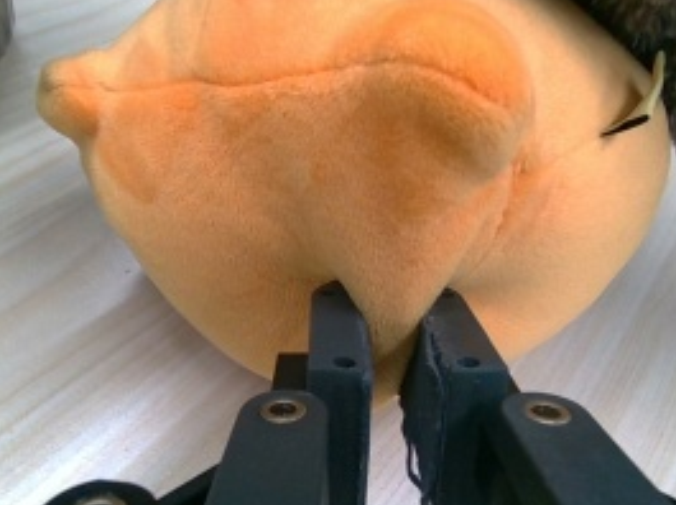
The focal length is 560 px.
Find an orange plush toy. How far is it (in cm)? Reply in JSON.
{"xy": [348, 139], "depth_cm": 8.6}
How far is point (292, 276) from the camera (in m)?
0.106
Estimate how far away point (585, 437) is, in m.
0.067
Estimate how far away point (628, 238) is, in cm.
11.9
